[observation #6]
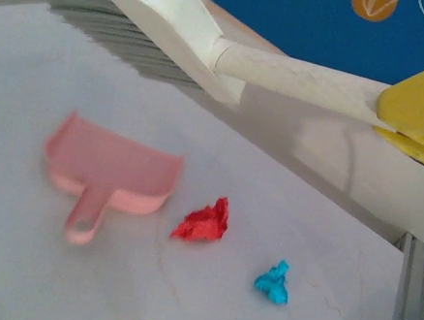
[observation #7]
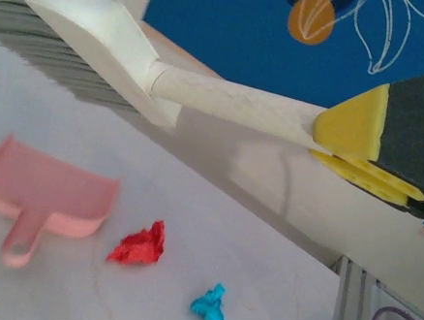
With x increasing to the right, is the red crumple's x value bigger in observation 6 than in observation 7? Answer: yes
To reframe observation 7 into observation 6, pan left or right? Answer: left
